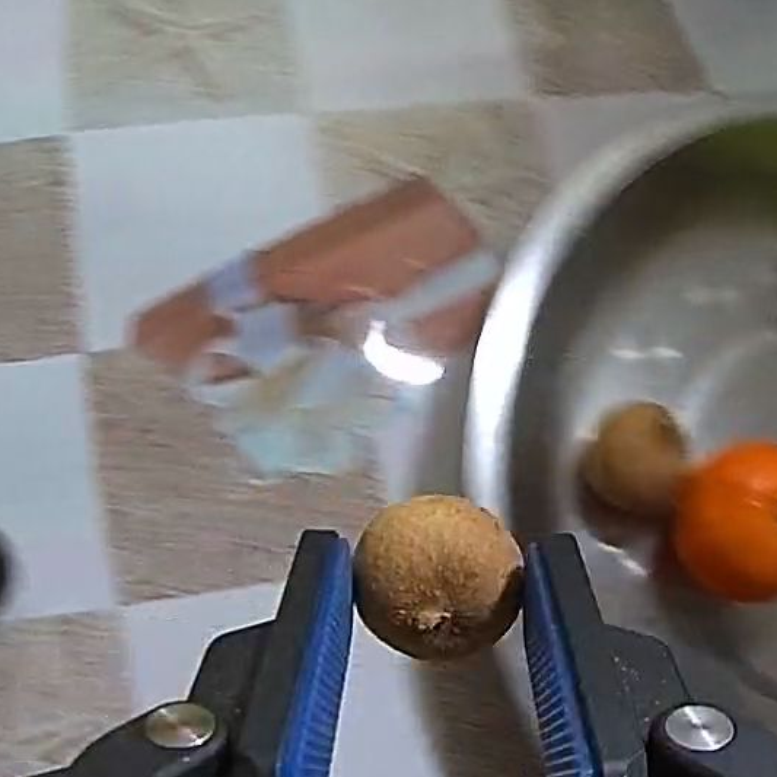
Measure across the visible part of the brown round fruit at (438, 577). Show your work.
Physical size ≈ 2.4 cm
Edges: (438, 494), (438, 661)
Size in the image = 661 - 494 = 167 px
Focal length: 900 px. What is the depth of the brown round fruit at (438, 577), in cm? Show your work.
Distance from the camera = focal length × physical size / size in the image = 900 × 2.4 / 167 = 12.9 cm
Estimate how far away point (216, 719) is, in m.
0.076
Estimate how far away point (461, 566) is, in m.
0.122
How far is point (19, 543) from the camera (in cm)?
18.9
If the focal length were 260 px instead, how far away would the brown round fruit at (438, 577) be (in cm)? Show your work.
Distance from the camera = focal length × physical size / size in the image = 260 × 2.4 / 167 = 3.7 cm
